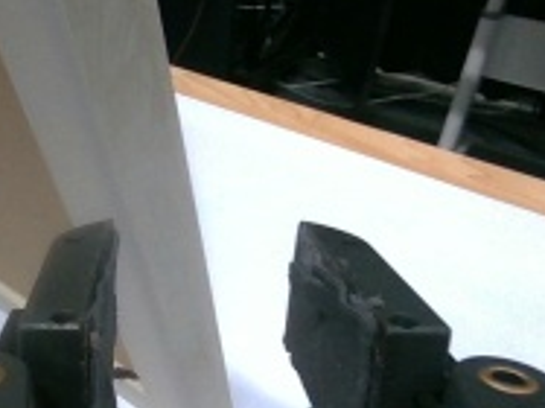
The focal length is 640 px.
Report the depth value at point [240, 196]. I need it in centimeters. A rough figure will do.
36 centimeters
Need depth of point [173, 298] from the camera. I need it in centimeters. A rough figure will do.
16 centimeters
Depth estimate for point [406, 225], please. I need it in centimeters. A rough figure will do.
36 centimeters
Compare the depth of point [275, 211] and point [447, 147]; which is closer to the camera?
point [275, 211]
